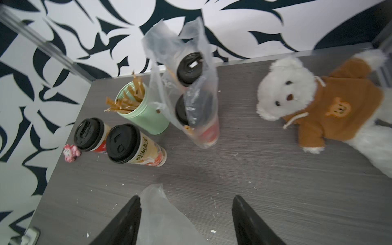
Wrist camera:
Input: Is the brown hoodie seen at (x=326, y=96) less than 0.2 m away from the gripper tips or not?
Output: No.
